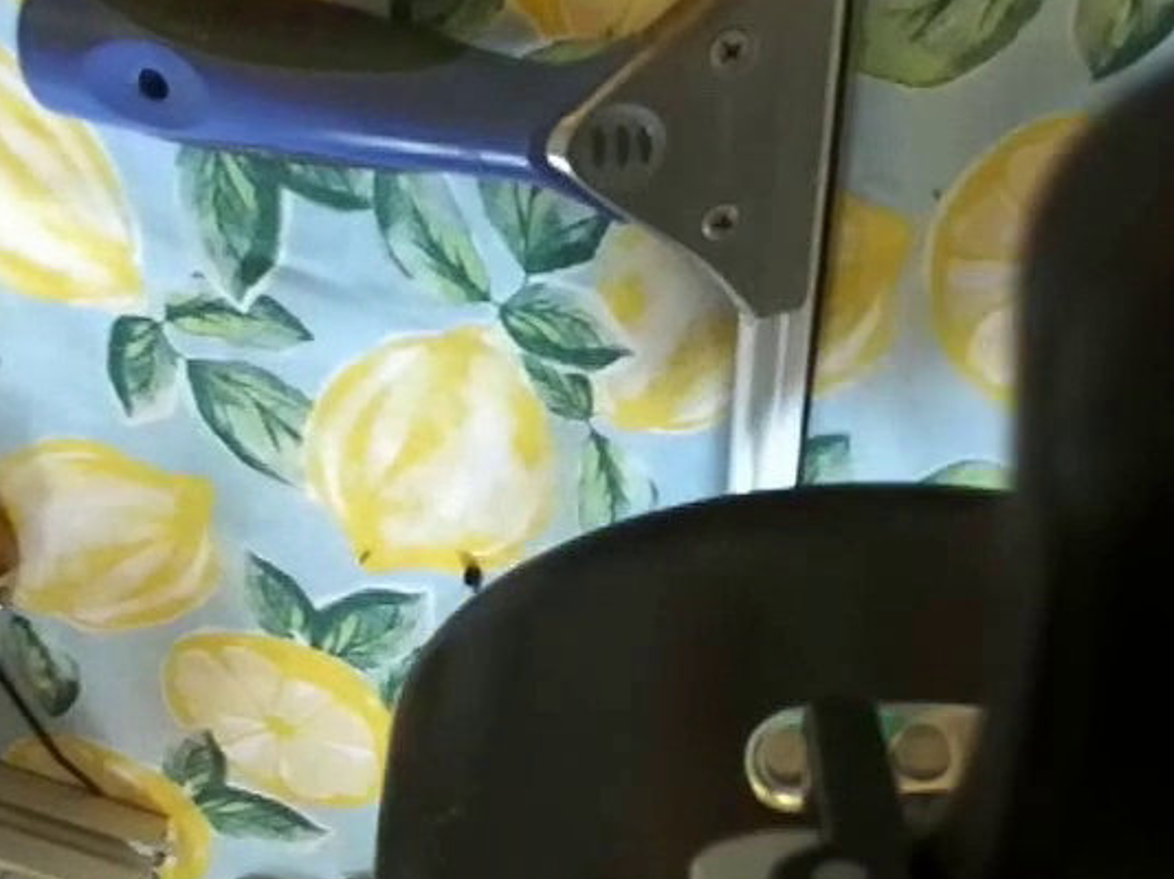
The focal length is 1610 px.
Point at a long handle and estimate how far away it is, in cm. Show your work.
Location: (179, 58)
Edges: (18, 37), (567, 112)
Apparent span = sqrt((567 - 18)**2 + (112 - 37)**2) = 554 px
Actual span ~ 11.4 cm
Distance from the camera = focal length * actual span / apparent span = 1610 * 11.4 / 554 = 33.1 cm
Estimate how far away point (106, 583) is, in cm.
47.7
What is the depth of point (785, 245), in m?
0.35
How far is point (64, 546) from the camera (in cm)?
47.0
